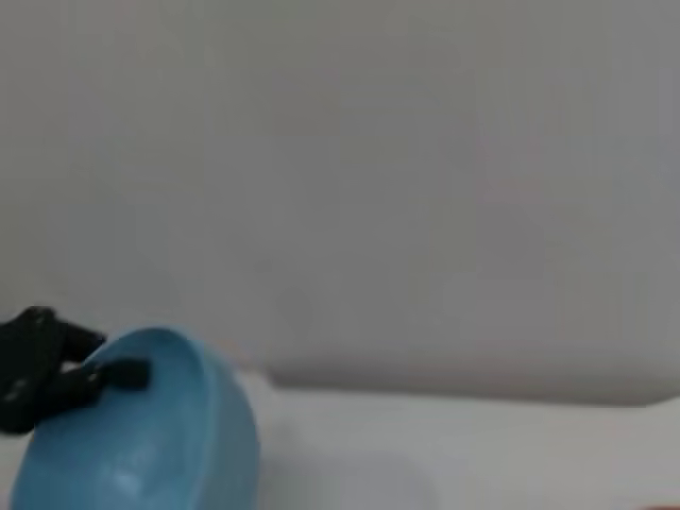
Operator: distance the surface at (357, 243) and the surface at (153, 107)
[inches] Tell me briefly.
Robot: ~7.7 in
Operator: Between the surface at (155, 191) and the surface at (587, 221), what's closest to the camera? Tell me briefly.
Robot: The surface at (587, 221), I think.
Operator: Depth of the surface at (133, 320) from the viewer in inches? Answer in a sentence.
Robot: I'd say 27.2 in.
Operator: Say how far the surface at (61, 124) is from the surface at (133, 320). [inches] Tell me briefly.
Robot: About 8.8 in, straight-line.
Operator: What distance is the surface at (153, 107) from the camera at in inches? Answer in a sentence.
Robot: The camera is 20.3 in from the surface at (153, 107).
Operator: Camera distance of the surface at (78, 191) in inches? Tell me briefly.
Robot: Close to 23.8 in.
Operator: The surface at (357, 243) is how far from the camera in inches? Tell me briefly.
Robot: Depth: 20.9 in.
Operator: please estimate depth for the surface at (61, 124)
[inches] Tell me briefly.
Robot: Roughly 22.2 in.
